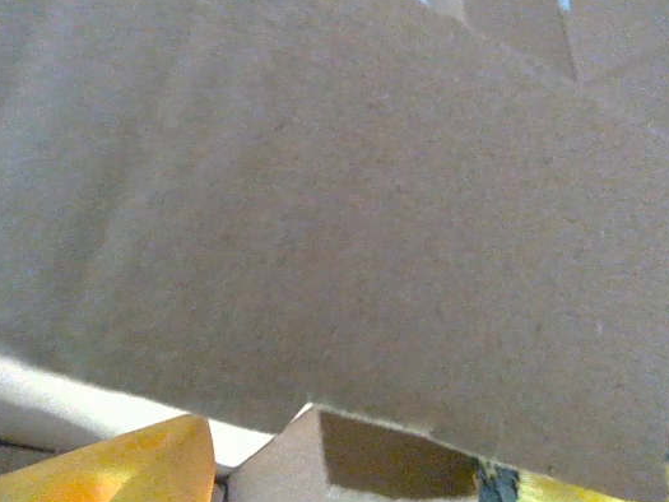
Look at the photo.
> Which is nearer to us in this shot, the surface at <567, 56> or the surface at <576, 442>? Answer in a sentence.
Of the surface at <567, 56> and the surface at <576, 442>, the lower depth value goes to the surface at <576, 442>.
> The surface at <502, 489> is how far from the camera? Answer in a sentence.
The range from the camera to the surface at <502, 489> is 78 mm.
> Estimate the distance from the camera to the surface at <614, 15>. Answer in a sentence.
The range from the camera to the surface at <614, 15> is 282 mm.
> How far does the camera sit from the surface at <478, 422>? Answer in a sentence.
The range from the camera to the surface at <478, 422> is 61 mm.
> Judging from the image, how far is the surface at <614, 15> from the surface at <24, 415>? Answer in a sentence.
The Euclidean distance from the surface at <614, 15> to the surface at <24, 415> measures 378 mm.
